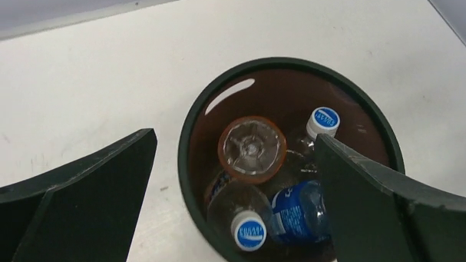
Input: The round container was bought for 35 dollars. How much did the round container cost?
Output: The round container cost 35 dollars.
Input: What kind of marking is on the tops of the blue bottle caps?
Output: White lettering
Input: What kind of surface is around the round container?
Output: The container is on a plain, white surface.
Input: How much do the fingers need to go left or right to get in line with the plastic bottles at pixel (299, 210)? No need to be exact. Reply in plain English.
Output: 0.06 metres to the right, roughly.
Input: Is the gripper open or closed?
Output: It is open
